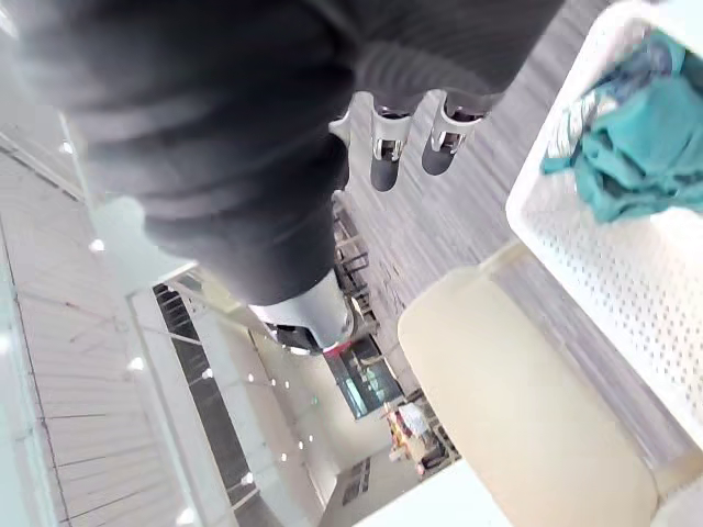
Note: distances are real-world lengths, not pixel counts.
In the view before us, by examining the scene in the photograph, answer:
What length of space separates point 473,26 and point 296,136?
0.050 m

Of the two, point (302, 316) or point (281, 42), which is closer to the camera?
point (281, 42)

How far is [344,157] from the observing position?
8.0 centimetres

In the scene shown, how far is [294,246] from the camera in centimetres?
8.1

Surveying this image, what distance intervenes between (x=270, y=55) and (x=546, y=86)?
1.034 metres

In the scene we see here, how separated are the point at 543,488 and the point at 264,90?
0.567m

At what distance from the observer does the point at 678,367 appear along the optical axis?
334 mm

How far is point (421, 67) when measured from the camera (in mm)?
82

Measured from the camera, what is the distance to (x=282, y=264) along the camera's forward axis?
0.270ft

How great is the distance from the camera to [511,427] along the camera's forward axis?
46.9 centimetres

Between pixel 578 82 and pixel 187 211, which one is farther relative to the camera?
pixel 578 82

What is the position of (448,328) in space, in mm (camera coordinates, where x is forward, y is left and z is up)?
(524, -167, -84)

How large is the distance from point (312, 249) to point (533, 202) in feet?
1.287

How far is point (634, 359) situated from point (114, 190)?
462 millimetres

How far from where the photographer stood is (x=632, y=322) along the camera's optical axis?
357 mm

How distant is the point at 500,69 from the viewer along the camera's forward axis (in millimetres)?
84

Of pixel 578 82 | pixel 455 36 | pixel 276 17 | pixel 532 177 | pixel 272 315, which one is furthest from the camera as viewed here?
pixel 532 177

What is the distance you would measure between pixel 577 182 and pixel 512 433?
347mm

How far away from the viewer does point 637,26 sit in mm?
206

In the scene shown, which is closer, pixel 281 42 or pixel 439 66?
pixel 281 42

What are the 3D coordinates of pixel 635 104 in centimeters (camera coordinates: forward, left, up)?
(23.2, -20.7, 12.1)

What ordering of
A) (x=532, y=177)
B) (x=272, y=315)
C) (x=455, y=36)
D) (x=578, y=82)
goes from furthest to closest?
(x=532, y=177)
(x=578, y=82)
(x=272, y=315)
(x=455, y=36)

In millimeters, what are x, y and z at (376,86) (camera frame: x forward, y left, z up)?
(84, -8, 48)
